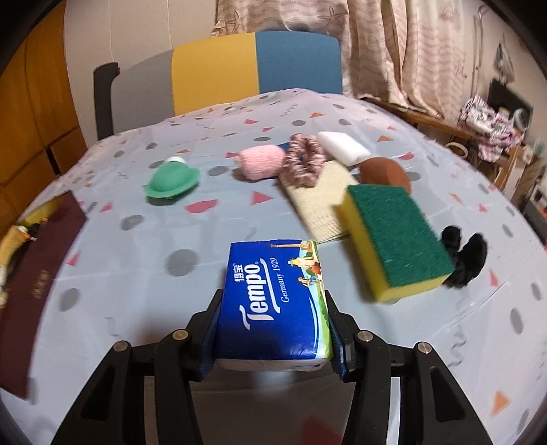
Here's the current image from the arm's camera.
the depth at pixel (149, 190) in cm? Answer in a sentence.
=> It's roughly 22.4 centimeters from the lens.
Report the depth value at pixel (194, 157). Give it in cm. Answer in a sentence.
=> Pixel (194, 157) sits about 32.1 centimeters away.
How far into the scene is pixel (184, 96), counting from the camera in cm? Tell me briefly.
=> Around 70.5 centimeters.
Tell me the distance from the viewpoint to pixel (339, 162). Give it in cm. Tell me briefly.
=> 24.1 centimeters from the camera.
Pixel (178, 73) — depth in cm? Tell me briefly.
=> Around 63.4 centimeters.
